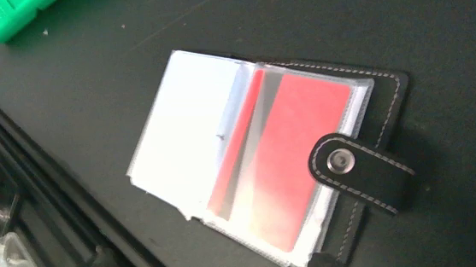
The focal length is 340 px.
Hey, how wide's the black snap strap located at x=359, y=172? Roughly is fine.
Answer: 2 centimeters or so.
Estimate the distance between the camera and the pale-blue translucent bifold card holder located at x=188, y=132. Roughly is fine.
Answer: It's roughly 21 centimeters from the lens.
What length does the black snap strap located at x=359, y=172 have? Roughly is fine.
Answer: Somewhere around 5 centimeters.
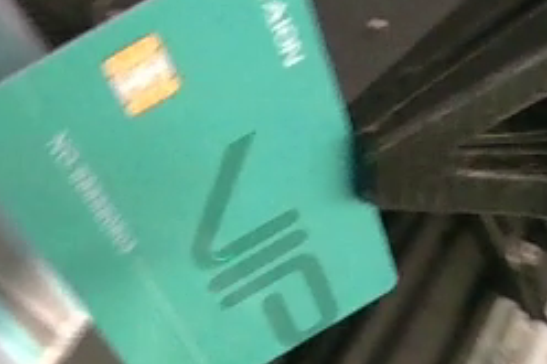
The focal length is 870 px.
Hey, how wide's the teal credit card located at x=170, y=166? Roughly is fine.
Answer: 5 centimeters or so.
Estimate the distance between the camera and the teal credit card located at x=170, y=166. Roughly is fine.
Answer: It's roughly 14 centimeters from the lens.
